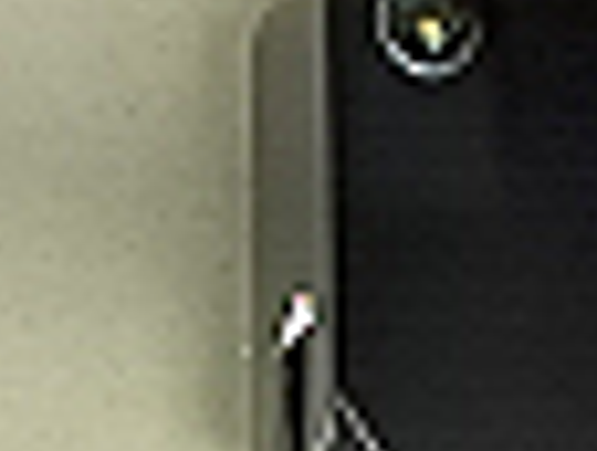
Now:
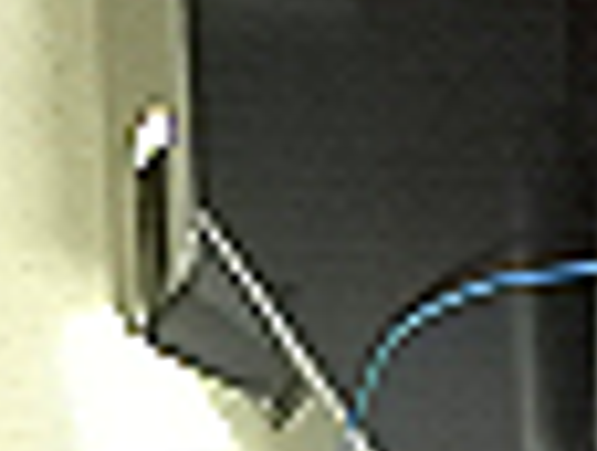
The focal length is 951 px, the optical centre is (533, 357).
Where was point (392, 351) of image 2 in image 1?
out of view
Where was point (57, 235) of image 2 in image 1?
[205, 429]
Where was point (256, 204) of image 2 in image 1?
[396, 389]
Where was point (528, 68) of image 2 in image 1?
out of view
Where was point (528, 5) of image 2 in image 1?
out of view
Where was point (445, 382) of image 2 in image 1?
out of view
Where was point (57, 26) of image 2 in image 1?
[219, 228]
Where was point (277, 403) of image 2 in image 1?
out of view
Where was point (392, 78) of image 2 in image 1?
[538, 254]
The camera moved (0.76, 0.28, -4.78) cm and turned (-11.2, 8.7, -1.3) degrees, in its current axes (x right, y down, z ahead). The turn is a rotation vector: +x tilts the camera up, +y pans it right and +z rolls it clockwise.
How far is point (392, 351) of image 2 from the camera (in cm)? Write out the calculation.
Match in image 1: out of view, so can't triangulate
Depth by eye ≈ 52.5 cm
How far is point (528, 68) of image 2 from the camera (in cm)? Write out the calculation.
Match in image 1: out of view, so can't triangulate
Depth by eye ≈ 56.1 cm
